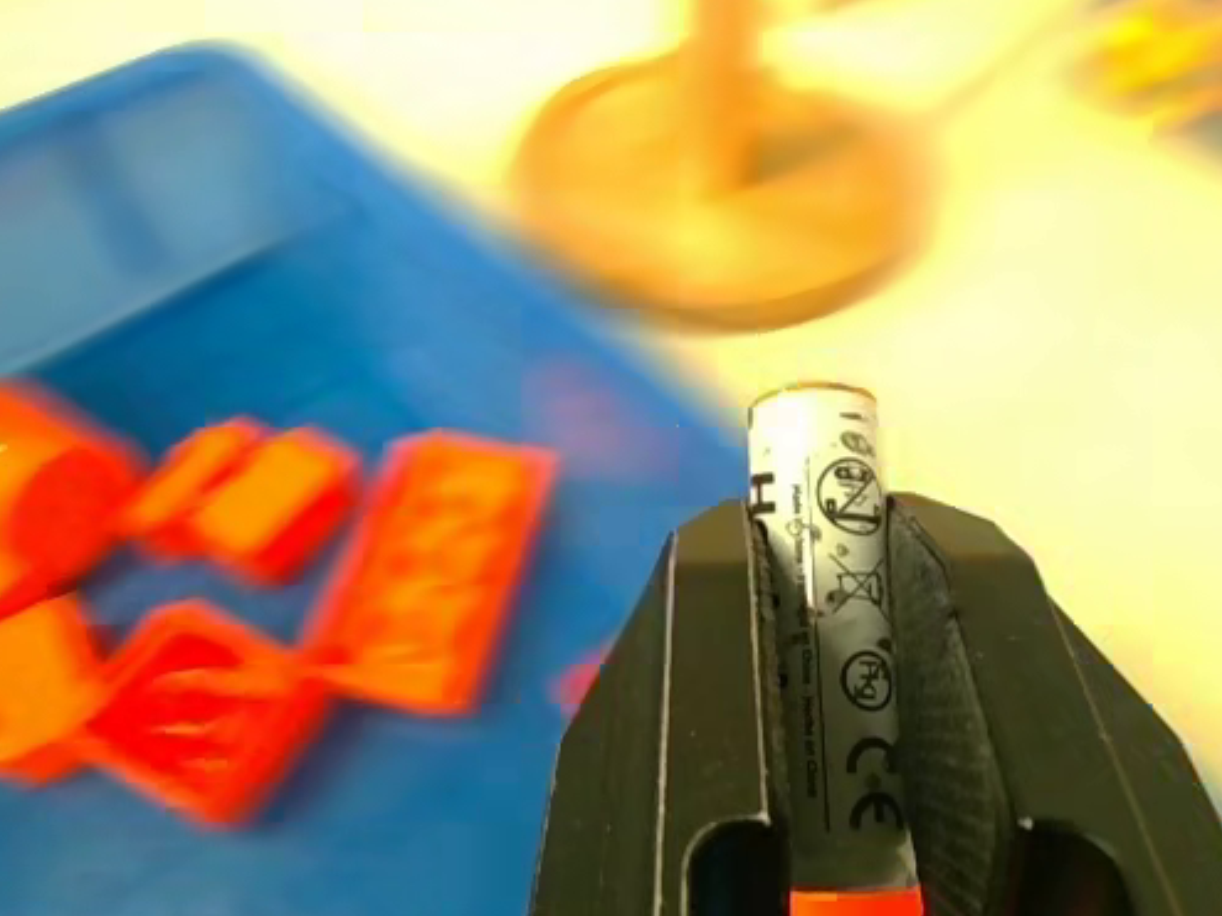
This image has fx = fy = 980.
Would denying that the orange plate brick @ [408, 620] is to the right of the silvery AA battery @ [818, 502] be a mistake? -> no
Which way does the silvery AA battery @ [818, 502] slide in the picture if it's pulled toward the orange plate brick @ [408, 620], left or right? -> left
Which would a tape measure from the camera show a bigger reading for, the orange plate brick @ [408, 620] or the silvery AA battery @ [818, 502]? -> the orange plate brick
